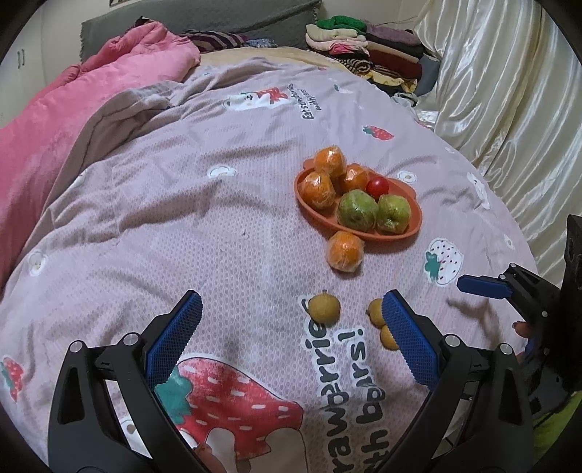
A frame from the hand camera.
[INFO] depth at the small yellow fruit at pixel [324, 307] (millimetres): 165
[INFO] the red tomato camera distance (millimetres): 267
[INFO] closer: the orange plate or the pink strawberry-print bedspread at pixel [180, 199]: pink strawberry-print bedspread
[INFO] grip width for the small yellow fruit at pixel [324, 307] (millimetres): 26
